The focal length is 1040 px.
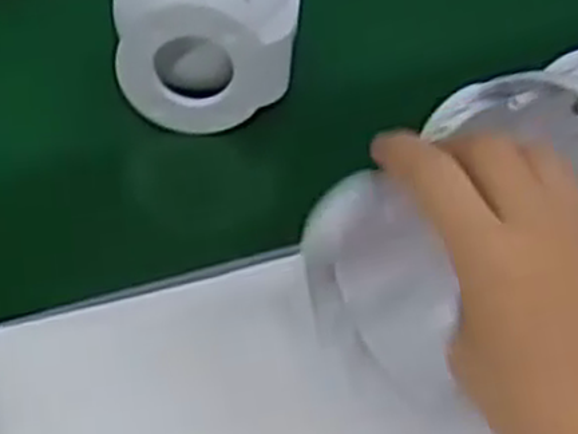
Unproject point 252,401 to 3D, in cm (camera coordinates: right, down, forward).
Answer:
(-1.7, 8.6, 48.4)

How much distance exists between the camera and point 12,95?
0.852 metres

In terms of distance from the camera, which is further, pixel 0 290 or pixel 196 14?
pixel 0 290

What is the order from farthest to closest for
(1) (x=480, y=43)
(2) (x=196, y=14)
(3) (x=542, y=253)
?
1. (1) (x=480, y=43)
2. (2) (x=196, y=14)
3. (3) (x=542, y=253)

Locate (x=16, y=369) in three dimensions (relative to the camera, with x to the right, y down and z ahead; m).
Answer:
(-0.126, 0.071, 0.470)

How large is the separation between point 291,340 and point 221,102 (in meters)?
0.164

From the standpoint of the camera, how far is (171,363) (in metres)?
0.486

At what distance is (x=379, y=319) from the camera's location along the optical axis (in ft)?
1.558

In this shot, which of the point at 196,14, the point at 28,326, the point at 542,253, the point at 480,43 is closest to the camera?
the point at 542,253

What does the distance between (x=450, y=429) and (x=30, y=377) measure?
19.1cm

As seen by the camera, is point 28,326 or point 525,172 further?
point 28,326

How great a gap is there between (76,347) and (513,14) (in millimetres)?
455

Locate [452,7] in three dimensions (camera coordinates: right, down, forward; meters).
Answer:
(0.122, -0.158, 0.809)

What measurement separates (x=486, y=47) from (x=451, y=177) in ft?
1.444

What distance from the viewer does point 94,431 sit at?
0.477 metres

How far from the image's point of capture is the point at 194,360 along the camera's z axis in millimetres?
487

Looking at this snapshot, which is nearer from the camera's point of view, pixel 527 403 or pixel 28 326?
pixel 527 403

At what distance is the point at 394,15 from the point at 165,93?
297mm

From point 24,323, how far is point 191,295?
8.0 cm

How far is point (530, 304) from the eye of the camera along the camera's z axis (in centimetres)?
37.4

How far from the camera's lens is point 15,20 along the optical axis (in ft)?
2.771

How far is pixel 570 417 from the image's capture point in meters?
0.370

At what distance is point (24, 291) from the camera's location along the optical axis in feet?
2.830
